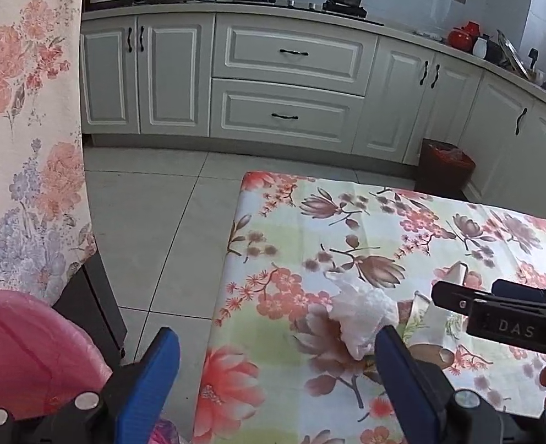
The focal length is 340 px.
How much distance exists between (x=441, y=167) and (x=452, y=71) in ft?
1.637

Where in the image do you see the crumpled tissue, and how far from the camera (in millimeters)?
(362, 318), 242 millimeters

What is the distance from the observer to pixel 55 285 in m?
0.446

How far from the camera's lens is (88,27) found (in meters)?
1.299

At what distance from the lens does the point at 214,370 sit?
23.7 centimetres

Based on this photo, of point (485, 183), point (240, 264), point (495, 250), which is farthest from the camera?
point (485, 183)

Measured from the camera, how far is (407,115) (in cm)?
156.2

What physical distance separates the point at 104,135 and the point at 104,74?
1.220ft

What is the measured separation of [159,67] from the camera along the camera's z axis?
1.457 meters

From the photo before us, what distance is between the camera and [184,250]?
3.914 ft

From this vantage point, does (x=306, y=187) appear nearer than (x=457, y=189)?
Yes

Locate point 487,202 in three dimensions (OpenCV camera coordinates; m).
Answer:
(0.996, -0.109, 1.358)

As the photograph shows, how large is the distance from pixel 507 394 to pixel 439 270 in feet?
0.528

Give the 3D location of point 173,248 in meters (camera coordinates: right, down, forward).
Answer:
(-0.360, 0.093, 1.192)

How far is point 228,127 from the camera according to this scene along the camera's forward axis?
1653 mm

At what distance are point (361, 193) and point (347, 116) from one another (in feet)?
4.119

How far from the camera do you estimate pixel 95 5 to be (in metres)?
1.366

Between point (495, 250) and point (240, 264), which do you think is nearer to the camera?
point (240, 264)
